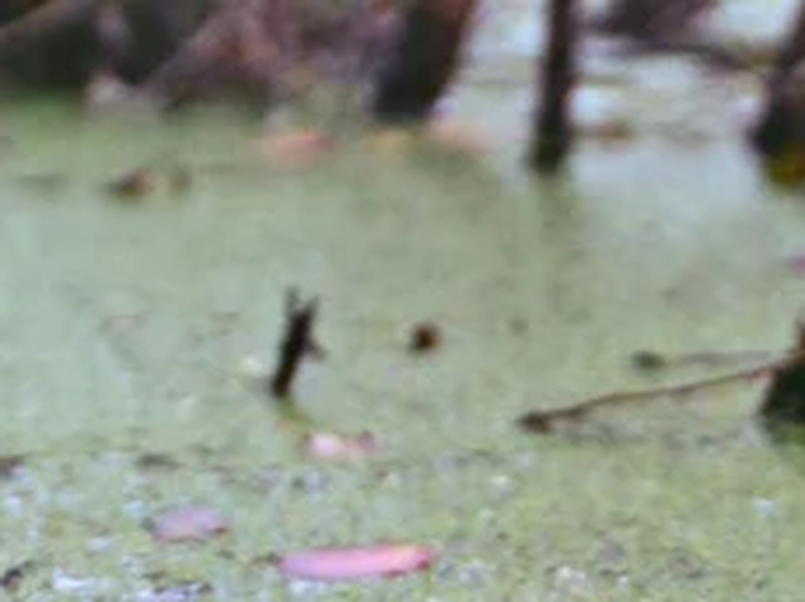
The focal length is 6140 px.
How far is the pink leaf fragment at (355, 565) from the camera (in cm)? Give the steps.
Edge pixels: (280, 569), (433, 557)
Physical span ≈ 2.7 cm
Apparent span = sqrt((433 - 280)^2 + (569 - 557)^2) = 153 px
Distance = focal length * physical span / apparent span = 6140 * 2.7 / 153 = 108.4 cm
